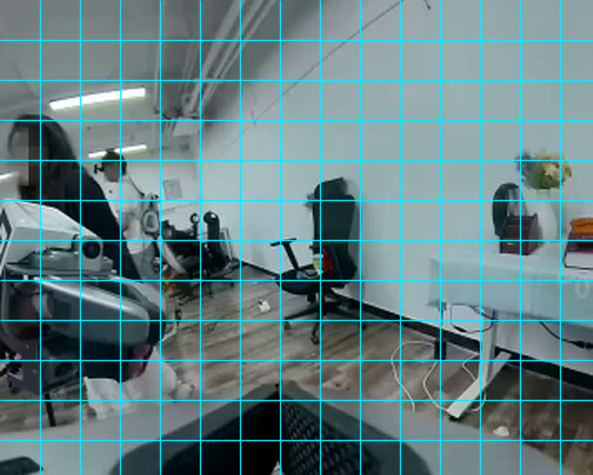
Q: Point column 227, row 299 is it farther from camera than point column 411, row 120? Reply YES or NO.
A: YES
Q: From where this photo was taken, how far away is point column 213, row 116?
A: 4.50 m
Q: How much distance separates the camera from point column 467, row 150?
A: 1.29 m
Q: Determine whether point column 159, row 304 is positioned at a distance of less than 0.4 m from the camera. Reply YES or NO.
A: YES
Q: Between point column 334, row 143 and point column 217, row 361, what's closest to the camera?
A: point column 217, row 361
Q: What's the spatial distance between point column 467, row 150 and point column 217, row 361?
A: 2.08 m
